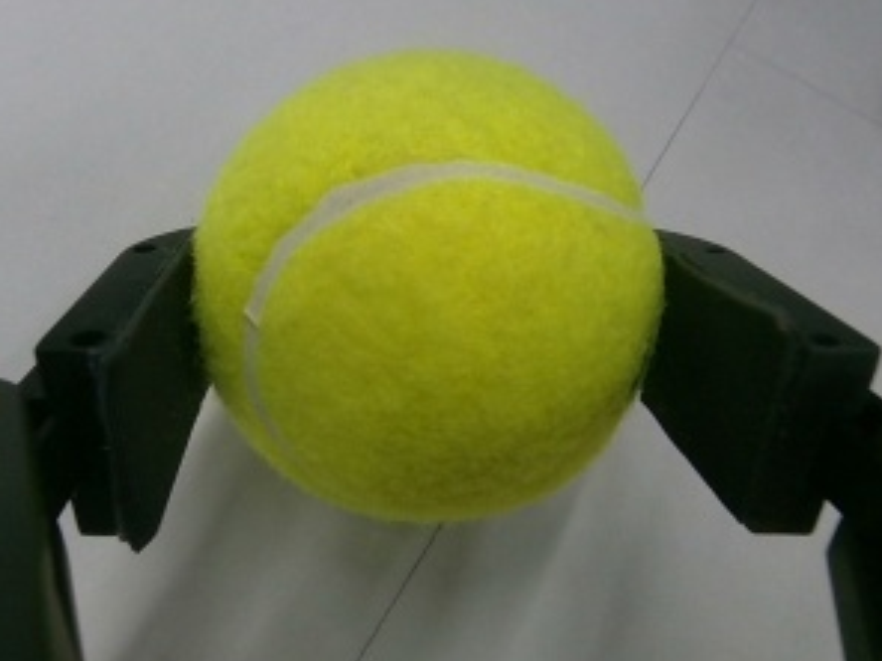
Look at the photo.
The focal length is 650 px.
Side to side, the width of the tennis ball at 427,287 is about 6.3 centimeters.
